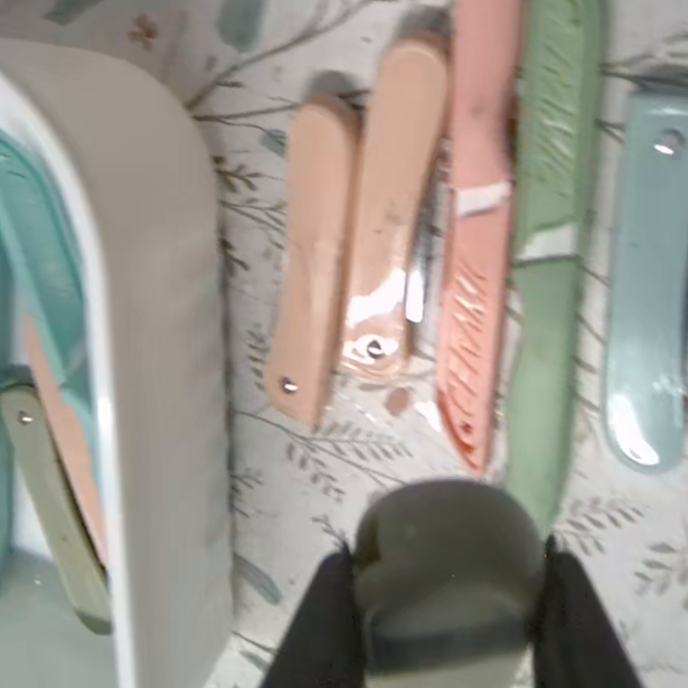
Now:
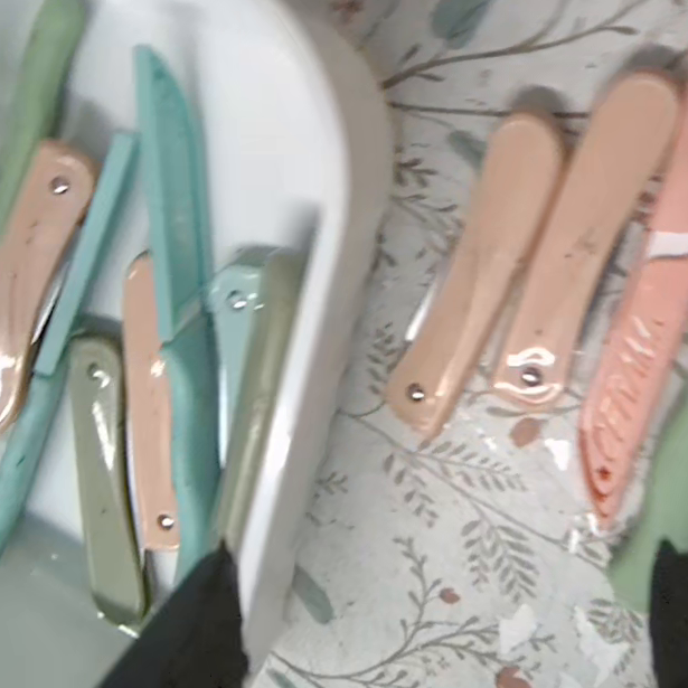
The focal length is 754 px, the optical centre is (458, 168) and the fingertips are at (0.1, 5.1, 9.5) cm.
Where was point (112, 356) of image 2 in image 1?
[34, 401]
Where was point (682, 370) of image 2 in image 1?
[518, 317]
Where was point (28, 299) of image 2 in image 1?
out of view
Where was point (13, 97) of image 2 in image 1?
out of view
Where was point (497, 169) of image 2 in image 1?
[299, 162]
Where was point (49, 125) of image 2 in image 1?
out of view
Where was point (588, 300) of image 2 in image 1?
[410, 269]
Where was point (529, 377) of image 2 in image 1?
[374, 352]
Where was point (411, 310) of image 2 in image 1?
[271, 308]
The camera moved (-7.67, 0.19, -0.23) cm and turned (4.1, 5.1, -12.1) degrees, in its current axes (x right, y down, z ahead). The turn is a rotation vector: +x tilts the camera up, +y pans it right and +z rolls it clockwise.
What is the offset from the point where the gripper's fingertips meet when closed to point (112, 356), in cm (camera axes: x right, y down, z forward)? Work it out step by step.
In image 1: (34, 401)
Lens distortion: small
Without the rotation = (34, 401) rotated by (-4.1, -5.1, 12.1) degrees = (-119, 367)
Parallax in x = -119 - 112 = -231 px
Pixels from centre = -119 - 458 = -577 px
Depth = (focal length * move right - pixels from centre * move ahead) / parallax = (754 * (-7.67) - (-577) * (-0.23)) / (-231) = (-5783.18 - 132.71) / (-231) = -5915.89 / (-231) = 25.6 cm
Right of the camera ~ -11.7 cm
Down from the camera ~ 5.9 cm
Offset = (right, down, depth) - fingertips = (-11.7, 5.9, 25.6) - (0.1, 5.1, 9.5) = (-11.8, 0.8, 16.1) cm
Between the fingers? no
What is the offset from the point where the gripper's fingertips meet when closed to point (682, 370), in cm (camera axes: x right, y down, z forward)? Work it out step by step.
In image 1: (518, 317)
Lens distortion: small
Without the rotation = (518, 317) rotated by (-4.1, -5.1, 12.1) degrees = (413, 376)
Parallax in x = 413 - 682 = -269 px
Pixels from centre = 413 - 458 = -45 px
Depth = (focal length * move right - pixels from centre * move ahead) / parallax = (754 * (-7.67) - (-45) * (-0.23)) / (-269) = (-5783.18 - 10.35) / (-269) = -5793.53 / (-269) = 21.5 cm
Right of the camera ~ 6.4 cm
Down from the camera ~ 5.4 cm
Offset = (right, down, depth) - fingertips = (6.4, 5.4, 21.5) - (0.1, 5.1, 9.5) = (6.3, 0.3, 12.0) cm
Between the fingers? no
